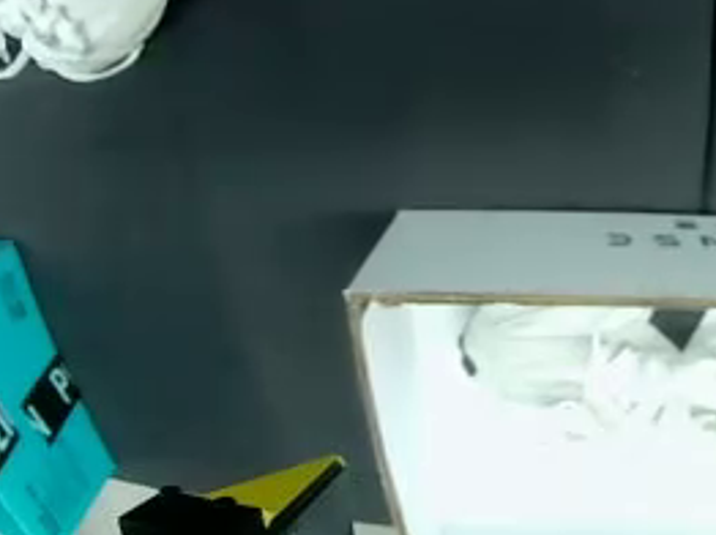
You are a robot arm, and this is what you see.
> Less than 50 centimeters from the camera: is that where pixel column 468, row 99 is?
yes
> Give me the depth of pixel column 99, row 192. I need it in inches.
about 17.3 inches
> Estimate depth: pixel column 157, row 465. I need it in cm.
about 59.0 centimeters
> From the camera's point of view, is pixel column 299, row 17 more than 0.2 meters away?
yes
